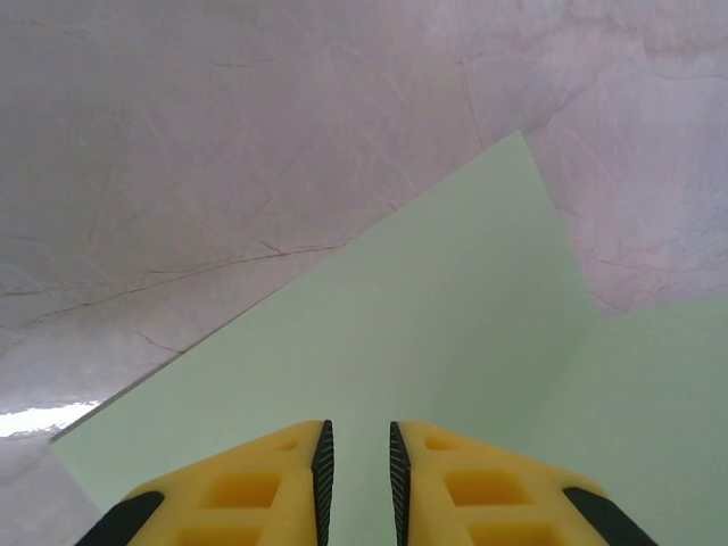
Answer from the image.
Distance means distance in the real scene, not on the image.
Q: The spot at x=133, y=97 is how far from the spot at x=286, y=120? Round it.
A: about 4 cm
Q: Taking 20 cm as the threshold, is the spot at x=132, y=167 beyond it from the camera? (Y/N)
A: N
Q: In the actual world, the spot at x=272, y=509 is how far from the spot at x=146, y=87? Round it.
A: about 10 cm
